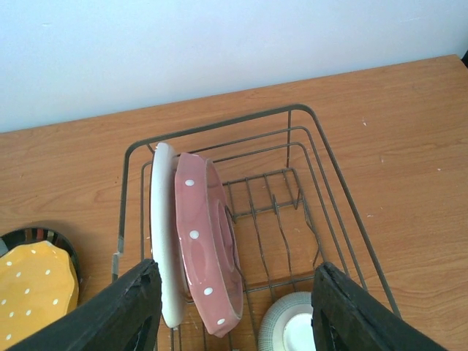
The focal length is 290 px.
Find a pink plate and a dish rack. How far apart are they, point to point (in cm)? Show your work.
Pink plate: at (207, 244), depth: about 22.6 cm
Dish rack: at (293, 211), depth: about 42.3 cm
Gap in the image plane: about 10.9 cm
Depth gap = 42.3 - 22.6 = 19.7 cm
Total distance = sqrt(gap in the image plane^2 + depth gap^2) = sqrt(10.9^2 + 19.7^2) = 22.5 cm
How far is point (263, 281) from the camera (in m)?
0.378
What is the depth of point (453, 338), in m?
0.314
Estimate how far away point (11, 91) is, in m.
0.550
